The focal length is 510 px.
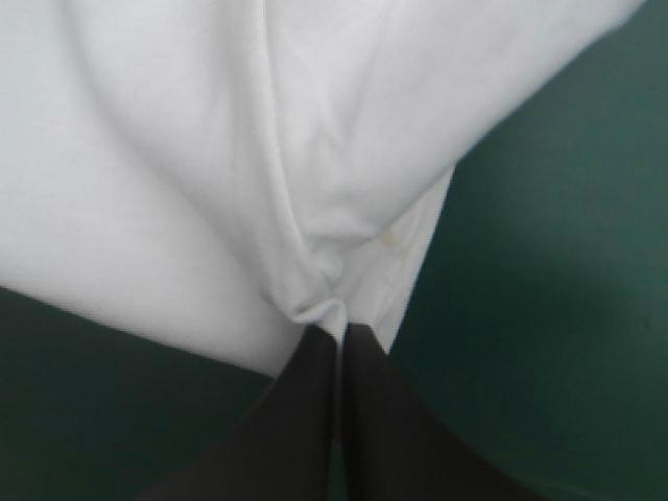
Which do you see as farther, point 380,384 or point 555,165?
point 555,165

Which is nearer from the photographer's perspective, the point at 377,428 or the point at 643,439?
the point at 377,428

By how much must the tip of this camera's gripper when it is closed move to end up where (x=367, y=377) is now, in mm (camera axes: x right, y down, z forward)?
(5, -5, -29)

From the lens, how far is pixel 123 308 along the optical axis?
0.516 ft

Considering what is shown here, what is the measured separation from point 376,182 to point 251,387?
7.6 cm

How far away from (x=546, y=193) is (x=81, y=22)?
130 millimetres

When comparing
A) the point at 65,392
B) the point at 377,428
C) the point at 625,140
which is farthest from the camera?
the point at 65,392

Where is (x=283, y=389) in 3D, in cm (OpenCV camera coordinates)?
(-0.8, 2.8, 8.9)

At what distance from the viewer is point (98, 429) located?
173mm

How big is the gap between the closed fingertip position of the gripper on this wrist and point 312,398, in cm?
3.7

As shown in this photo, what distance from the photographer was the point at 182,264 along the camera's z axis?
15.4 centimetres

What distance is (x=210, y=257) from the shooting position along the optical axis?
0.500 ft

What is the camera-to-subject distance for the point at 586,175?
0.130m

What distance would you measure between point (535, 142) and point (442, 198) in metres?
0.027

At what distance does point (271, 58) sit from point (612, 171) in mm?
89

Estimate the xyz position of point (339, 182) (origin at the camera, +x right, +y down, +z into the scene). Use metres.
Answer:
(0.002, -0.011, 0.133)

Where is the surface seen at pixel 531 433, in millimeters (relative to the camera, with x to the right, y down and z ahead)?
(55, 58, 145)

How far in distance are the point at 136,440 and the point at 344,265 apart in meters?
0.096

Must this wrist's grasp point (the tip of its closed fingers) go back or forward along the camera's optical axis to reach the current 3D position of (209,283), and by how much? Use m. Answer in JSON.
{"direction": "forward", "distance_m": 0.031}

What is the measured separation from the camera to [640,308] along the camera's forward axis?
13.3 centimetres

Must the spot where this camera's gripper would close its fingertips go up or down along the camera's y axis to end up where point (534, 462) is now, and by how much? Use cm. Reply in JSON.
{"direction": "down", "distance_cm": 3.4}

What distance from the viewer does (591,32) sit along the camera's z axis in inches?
4.83

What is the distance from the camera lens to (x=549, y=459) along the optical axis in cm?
14.5

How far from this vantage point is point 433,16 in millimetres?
126

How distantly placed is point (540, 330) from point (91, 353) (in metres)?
0.138

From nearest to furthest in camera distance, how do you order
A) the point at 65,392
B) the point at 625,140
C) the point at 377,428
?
the point at 377,428, the point at 625,140, the point at 65,392
